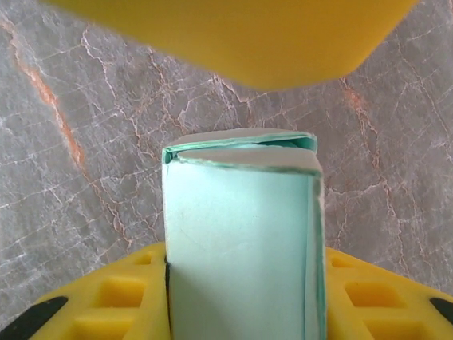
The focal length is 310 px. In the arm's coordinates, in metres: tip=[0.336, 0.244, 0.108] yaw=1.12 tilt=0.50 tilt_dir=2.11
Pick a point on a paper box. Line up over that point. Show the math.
Paper box: at (242, 236)
Spot straight below the gripper: (247, 263)
Gap right in the image ≈ -0.007 m
Gap up in the image ≈ 0.014 m
Image right, in the arm's axes = (cos(yaw), sin(yaw)) = (cos(1.12), sin(1.12)) = (0.436, 0.900)
Image up, in the arm's axes = (-sin(yaw), cos(yaw)) = (-0.900, 0.436)
Move = gap right × image right + gap up × image up = -0.007 × (0.436, 0.900) + 0.014 × (-0.900, 0.436) = (-0.016, 0.000) m
Goal = tip + move = (0.336, 0.244) + (-0.016, 0.000) = (0.320, 0.244) m
Distance to move = √((-0.016)² + 0.000²) = 0.016 m
Lined up before the move (within 0.02 m)? 0.016 < 0.02, so yes
